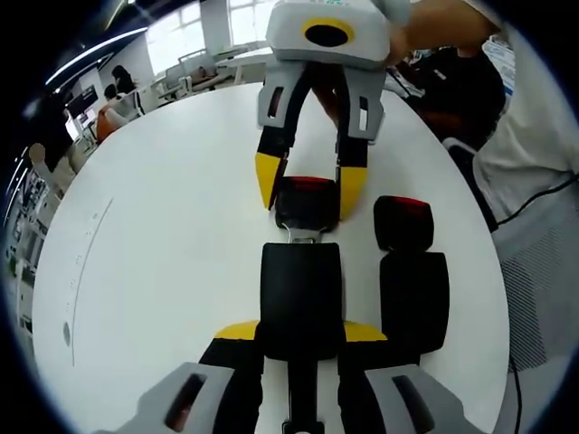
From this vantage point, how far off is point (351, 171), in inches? 5.4 inches.
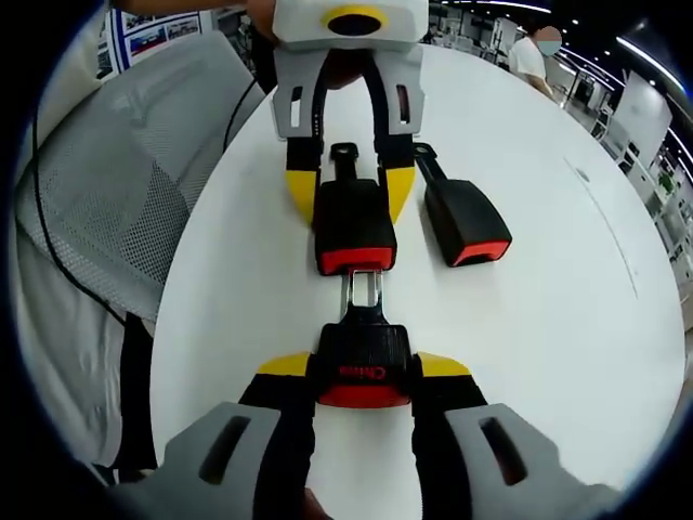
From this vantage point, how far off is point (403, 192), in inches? 6.1 inches.
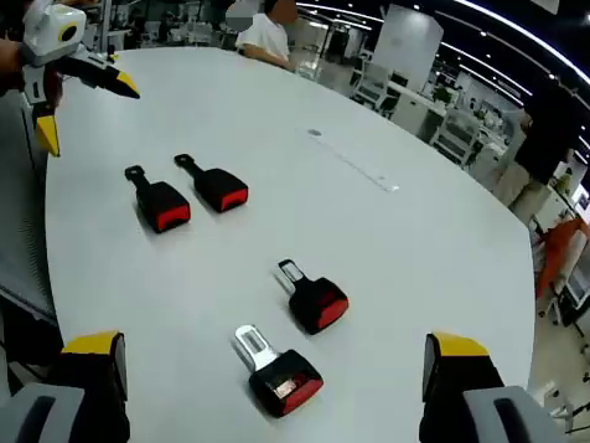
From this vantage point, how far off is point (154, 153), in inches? 17.0 inches.
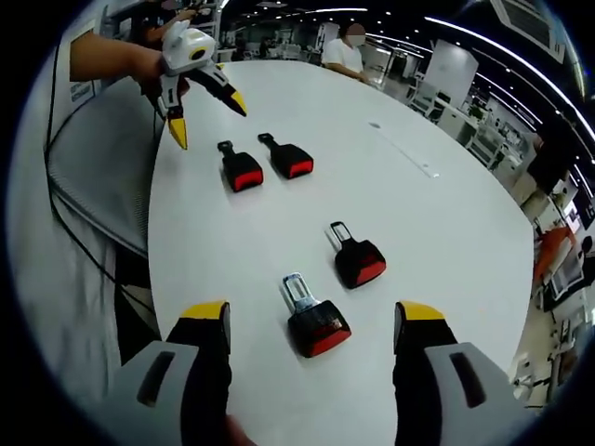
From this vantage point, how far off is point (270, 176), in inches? 12.8 inches.
